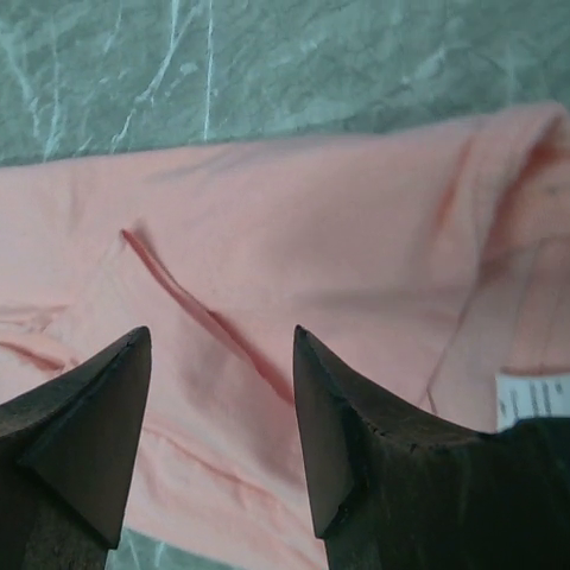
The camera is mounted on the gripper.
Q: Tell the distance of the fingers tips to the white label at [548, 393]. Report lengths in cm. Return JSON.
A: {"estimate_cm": 12.5}
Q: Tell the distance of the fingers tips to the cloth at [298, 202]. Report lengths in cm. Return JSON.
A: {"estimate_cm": 7.8}
